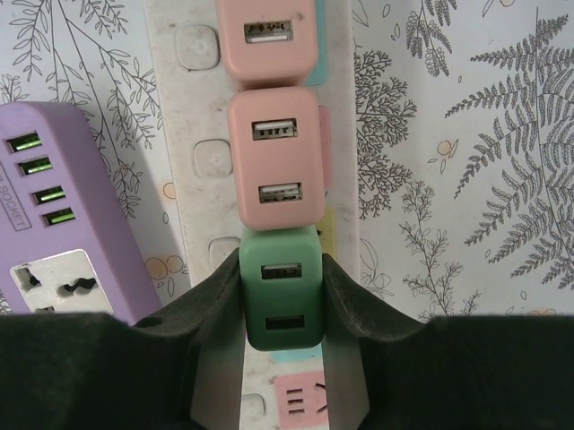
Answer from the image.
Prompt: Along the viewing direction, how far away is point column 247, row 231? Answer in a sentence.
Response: The distance from the camera to point column 247, row 231 comes out to 114mm.

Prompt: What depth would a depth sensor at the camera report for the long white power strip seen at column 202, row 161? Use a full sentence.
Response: The z-distance from the camera to the long white power strip seen at column 202, row 161 is 143mm.

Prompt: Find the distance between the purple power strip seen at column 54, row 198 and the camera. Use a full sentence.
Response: From the viewpoint of this photo, the purple power strip seen at column 54, row 198 is 144mm away.

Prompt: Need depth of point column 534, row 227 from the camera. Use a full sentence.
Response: The image puts point column 534, row 227 at a depth of 197mm.

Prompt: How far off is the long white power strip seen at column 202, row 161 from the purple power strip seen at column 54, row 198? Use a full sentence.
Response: The real-world distance between the purple power strip seen at column 54, row 198 and the long white power strip seen at column 202, row 161 is approximately 63mm.

